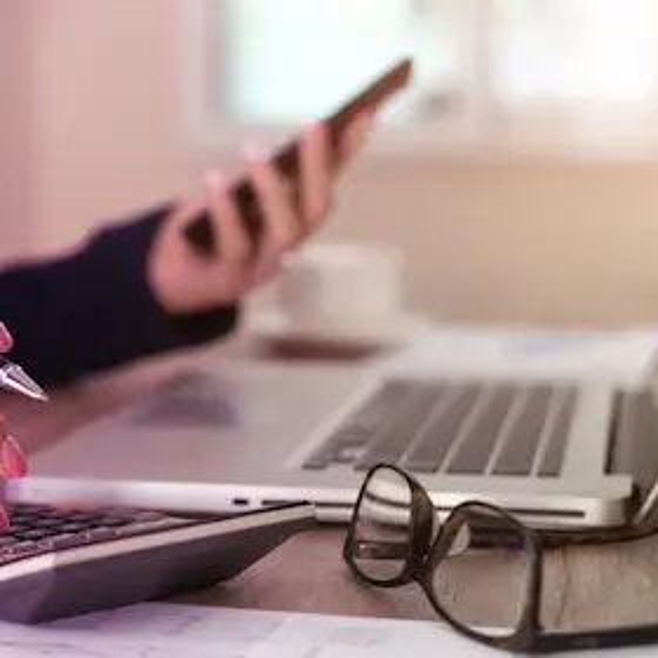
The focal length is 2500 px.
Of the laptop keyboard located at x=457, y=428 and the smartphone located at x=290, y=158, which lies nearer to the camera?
laptop keyboard

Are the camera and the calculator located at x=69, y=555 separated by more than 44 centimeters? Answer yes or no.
yes

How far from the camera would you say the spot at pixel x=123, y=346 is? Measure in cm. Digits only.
138.0

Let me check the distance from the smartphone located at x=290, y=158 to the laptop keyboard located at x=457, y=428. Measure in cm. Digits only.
24.4

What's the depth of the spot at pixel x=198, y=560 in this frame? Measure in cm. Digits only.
86.0

